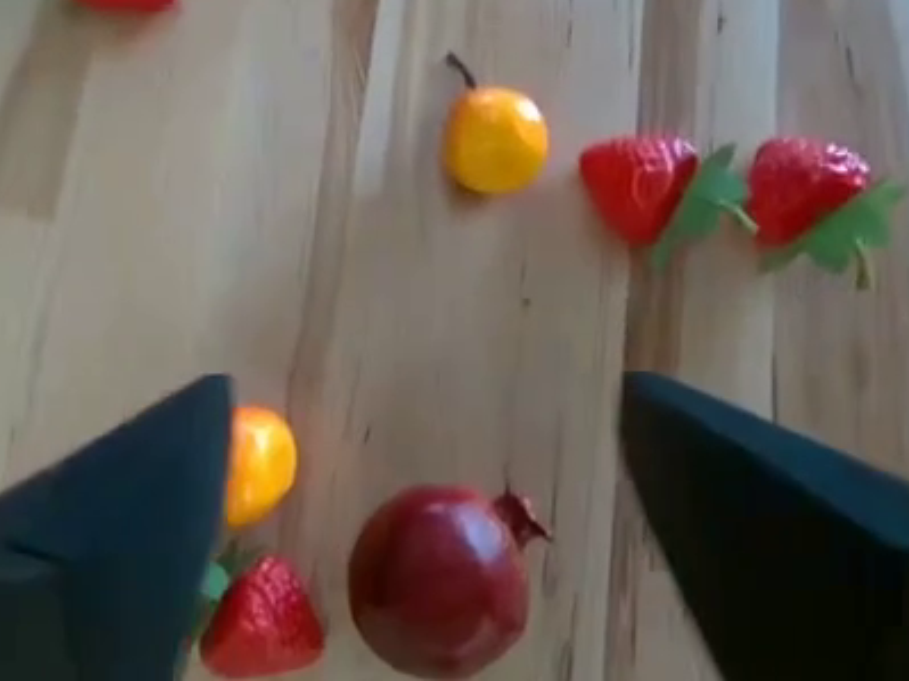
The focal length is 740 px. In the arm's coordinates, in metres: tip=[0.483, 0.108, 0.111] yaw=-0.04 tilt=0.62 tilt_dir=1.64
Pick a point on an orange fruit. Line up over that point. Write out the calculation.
Orange fruit: at (260, 452)
Where the gripper would land: (436, 432)
Gap right in the picture ≈ -0.047 m
Gap up in the picture ≈ -0.006 m
Picture right, in the arm's axes = (cos(yaw), sin(yaw)) = (cos(-0.04), sin(-0.04)) = (0.999, -0.040)
Picture up, in the arm's axes = (-sin(yaw), cos(yaw)) = (0.040, 0.999)
Move = gap right × picture right + gap up × picture up = -0.047 × (0.999, -0.040) + (-0.006) × (0.040, 0.999) = (-0.047, -0.004) m
Target = tip + move = (0.483, 0.108) + (-0.047, -0.004) = (0.436, 0.104) m
Length of the move = √((-0.047)² + (-0.004)²) = 0.047 m
Lined up before moving (within 0.02 m)? 0.047 ≥ 0.02, so no
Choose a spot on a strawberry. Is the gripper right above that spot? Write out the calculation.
Strawberry: at (819, 206)
Where the gripper would land: (436, 432)
Gap right in the picture ≈ 0.107 m
Gap up in the picture ≈ 0.059 m
Picture right, in the arm's axes = (cos(yaw), sin(yaw)) = (cos(-0.04), sin(-0.04)) = (0.999, -0.040)
Picture up, in the arm's axes = (-sin(yaw), cos(yaw)) = (0.040, 0.999)
Move = gap right × picture right + gap up × picture up = 0.107 × (0.999, -0.040) + 0.059 × (0.040, 0.999) = (0.109, 0.055) m
Target = tip + move = (0.483, 0.108) + (0.109, 0.055) = (0.592, 0.163) m
Length of the move = √(0.109² + 0.055²) = 0.122 m
Lined up (within 0.02 m)? 0.122 ≥ 0.02, so no
